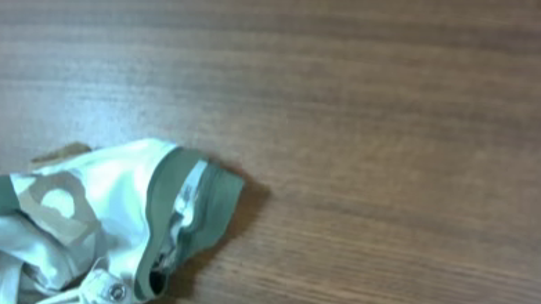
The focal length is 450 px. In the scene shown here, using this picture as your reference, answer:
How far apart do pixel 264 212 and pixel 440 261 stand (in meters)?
0.10

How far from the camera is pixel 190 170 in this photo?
0.24 m

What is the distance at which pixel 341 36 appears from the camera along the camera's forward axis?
10.63 inches

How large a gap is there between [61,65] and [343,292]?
245mm

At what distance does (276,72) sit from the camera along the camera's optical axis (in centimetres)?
27.5

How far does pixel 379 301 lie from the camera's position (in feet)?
0.78

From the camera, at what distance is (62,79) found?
1.021 feet

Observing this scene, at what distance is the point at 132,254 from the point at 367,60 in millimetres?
174

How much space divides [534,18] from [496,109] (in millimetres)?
52

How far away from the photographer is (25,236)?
0.24 meters

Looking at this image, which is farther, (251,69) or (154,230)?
(251,69)

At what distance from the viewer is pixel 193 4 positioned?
297 mm

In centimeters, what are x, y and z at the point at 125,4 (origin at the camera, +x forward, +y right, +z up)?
(31.0, -10.1, 10.2)

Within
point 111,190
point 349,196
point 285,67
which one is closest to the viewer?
point 111,190

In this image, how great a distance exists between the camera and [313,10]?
0.908ft

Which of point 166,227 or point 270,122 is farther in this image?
point 270,122

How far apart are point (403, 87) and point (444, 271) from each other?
10.1 cm

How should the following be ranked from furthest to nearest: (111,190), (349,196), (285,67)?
(285,67) > (349,196) > (111,190)

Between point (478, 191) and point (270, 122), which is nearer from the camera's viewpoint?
point (478, 191)

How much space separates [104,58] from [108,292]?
0.16m

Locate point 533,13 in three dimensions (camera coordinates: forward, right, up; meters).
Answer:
(0.248, 0.138, 0.073)

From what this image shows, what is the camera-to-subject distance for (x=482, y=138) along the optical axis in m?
0.24

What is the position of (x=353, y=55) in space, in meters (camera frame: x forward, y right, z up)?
(0.266, 0.047, 0.055)
